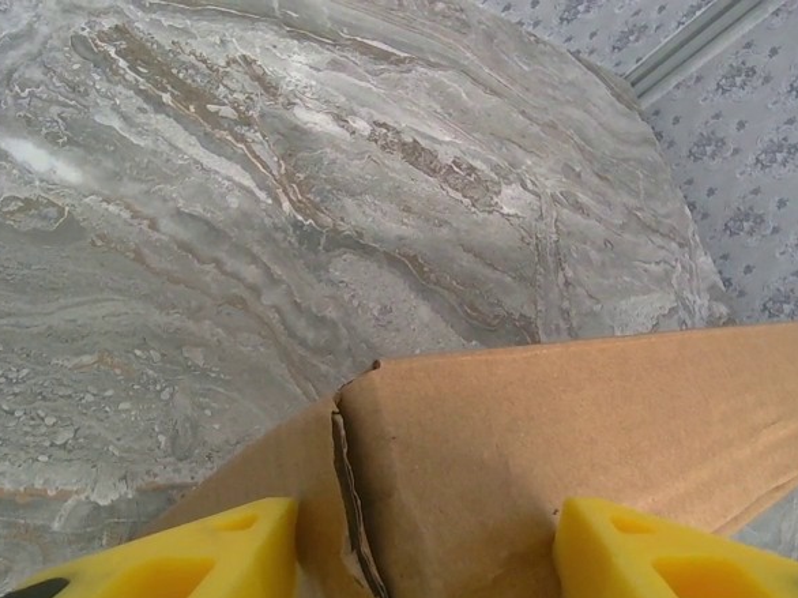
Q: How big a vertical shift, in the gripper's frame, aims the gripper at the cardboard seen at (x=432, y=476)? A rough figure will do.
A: Estimate: 1 centimetre up.
